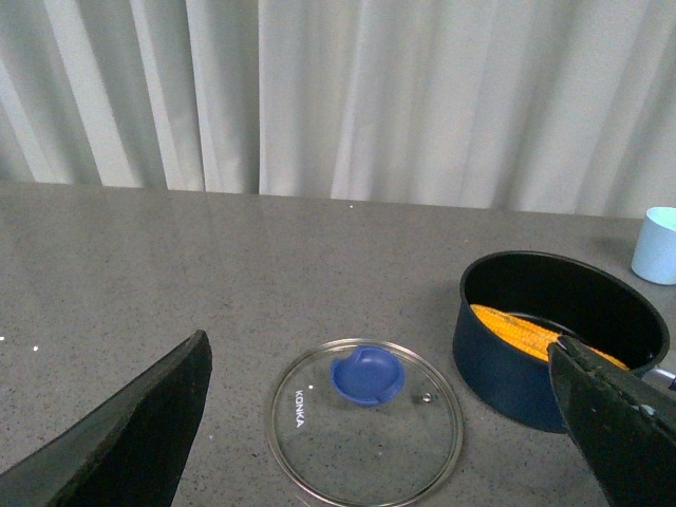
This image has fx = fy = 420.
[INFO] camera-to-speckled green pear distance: speckled green pear not visible
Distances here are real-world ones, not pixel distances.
[INFO] the spot at <126, 362> to the spot at <321, 304> straight line: 21.2 cm
[INFO] pixel of the lid: <364, 424>
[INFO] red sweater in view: no
